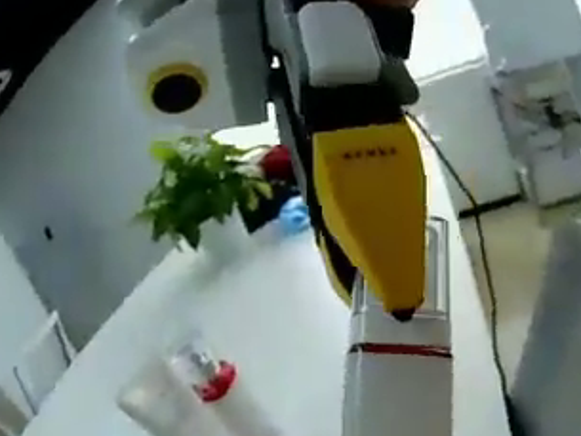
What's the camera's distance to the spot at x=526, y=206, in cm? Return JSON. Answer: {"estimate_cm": 208.1}
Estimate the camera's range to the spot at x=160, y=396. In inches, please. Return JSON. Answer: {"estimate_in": 9.8}
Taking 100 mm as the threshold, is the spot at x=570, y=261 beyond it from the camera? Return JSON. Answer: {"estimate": true}
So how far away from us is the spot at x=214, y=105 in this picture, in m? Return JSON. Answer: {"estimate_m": 0.183}
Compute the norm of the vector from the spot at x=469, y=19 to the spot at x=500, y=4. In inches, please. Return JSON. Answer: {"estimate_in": 8.1}
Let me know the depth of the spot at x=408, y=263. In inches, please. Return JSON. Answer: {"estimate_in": 3.6}
